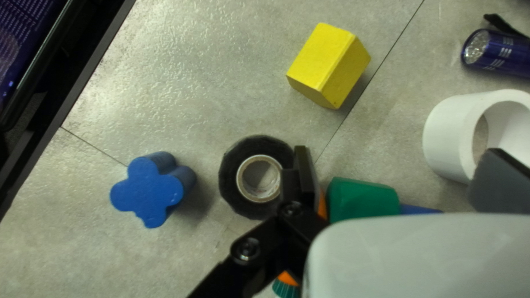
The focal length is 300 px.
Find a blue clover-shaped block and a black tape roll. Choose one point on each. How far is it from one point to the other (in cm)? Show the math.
Blue clover-shaped block: at (146, 190), depth: about 17.7 cm
Black tape roll: at (230, 180), depth: about 19.0 cm
Difference across the image: about 4.9 cm
Depth difference = 19.0 - 17.7 = 1.3 cm
Total distance = sqrt(difference across the image^2 + depth difference^2) = sqrt(4.9^2 + 1.3^2) = 5.1 cm
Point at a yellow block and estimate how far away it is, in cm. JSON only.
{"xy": [325, 64], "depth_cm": 18.0}
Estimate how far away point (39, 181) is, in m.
0.21
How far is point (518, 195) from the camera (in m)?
0.12
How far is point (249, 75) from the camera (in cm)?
21.4
